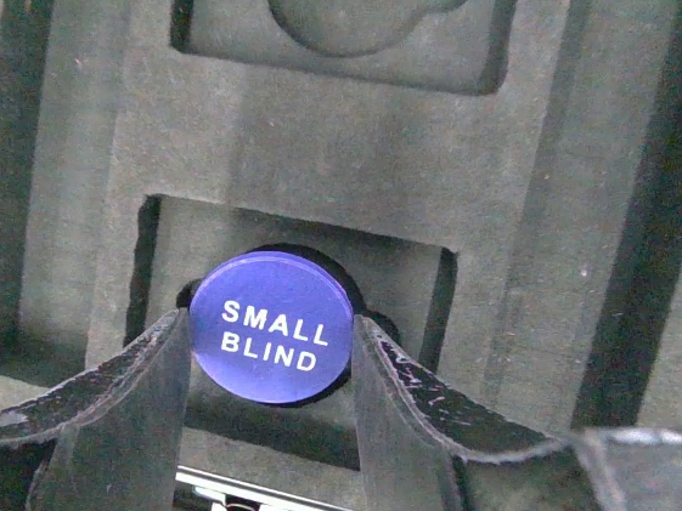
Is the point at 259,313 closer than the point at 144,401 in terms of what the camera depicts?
No

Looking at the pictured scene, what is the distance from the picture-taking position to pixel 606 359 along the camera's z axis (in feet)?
0.53

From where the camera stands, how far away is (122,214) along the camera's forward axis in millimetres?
148

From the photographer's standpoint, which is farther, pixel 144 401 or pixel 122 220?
pixel 122 220

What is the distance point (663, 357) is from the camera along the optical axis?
5.55 inches

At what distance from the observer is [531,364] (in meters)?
0.16

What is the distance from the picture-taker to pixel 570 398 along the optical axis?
16.4cm

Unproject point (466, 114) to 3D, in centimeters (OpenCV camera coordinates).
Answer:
(3.2, -3.6, 13.9)

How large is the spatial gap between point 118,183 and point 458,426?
0.12 m

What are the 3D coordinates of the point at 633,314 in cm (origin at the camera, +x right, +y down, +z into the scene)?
(8.3, 1.7, 15.5)

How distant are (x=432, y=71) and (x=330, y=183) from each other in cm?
4.3

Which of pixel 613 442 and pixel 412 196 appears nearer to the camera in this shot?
pixel 613 442

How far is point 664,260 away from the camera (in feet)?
0.48

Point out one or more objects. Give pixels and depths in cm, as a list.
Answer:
- foam (293, 141): 14.3 cm
- blue disc (272, 305): 14.3 cm

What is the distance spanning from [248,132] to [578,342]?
115 mm

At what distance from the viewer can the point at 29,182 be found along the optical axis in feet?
0.56

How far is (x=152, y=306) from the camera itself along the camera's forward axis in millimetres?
161

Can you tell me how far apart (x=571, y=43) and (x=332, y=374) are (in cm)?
11.6
